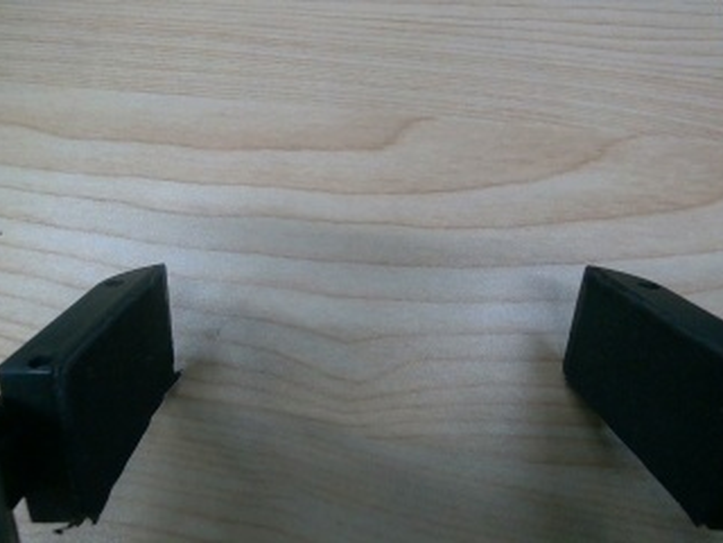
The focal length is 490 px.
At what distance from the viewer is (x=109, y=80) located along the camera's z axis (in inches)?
5.51

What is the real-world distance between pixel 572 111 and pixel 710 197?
3.9cm

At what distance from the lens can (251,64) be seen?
14.4 centimetres

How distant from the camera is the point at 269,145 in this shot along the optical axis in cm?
12.9

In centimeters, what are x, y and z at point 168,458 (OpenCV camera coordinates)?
(-3.7, 3.6, 9.2)

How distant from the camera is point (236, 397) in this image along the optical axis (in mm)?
98

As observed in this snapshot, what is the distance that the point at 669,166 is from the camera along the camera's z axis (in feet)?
0.426

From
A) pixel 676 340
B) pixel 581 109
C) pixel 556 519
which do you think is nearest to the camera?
pixel 676 340

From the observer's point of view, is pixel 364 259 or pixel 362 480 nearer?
pixel 362 480

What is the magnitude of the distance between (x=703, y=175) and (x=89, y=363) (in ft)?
0.467

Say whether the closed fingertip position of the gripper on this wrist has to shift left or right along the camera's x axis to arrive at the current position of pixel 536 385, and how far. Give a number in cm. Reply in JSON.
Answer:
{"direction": "right", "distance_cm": 3.6}

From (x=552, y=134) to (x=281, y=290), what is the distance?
8.3cm

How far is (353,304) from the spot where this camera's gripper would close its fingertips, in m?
0.004

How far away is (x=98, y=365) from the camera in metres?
0.063

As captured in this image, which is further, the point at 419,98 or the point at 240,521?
the point at 419,98

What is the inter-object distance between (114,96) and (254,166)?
5.1cm

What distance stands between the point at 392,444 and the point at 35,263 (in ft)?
0.302

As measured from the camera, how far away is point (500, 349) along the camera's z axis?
10.5cm

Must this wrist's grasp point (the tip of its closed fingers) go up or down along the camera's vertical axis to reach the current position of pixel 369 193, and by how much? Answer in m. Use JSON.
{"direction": "up", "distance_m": 0.026}

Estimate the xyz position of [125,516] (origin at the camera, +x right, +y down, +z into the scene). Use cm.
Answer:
(-4.4, 4.5, 8.7)

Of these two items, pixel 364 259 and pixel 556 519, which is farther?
pixel 364 259

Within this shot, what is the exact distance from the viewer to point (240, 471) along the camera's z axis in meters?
0.091

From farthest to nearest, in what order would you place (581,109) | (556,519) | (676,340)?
1. (581,109)
2. (556,519)
3. (676,340)

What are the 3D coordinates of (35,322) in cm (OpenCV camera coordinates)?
(-7.3, 1.1, 10.3)

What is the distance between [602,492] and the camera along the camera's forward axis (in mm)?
93

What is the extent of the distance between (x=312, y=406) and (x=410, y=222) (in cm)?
4.9

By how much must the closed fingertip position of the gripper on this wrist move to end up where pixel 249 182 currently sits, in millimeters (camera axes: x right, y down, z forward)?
(-28, -29, 11)
